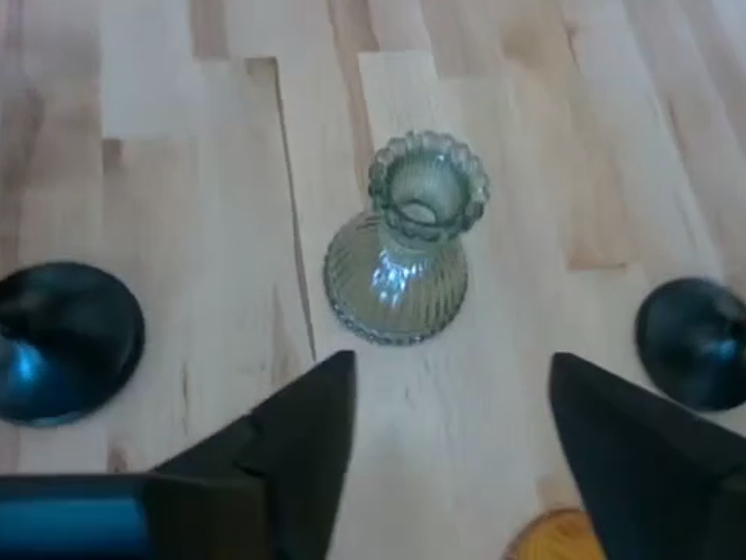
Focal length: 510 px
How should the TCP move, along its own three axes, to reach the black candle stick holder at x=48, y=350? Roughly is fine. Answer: It's 15 centimeters to the left, 4 centimeters down and 8 centimeters forward in the gripper's frame.
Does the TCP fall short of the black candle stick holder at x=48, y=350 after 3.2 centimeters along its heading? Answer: Yep.
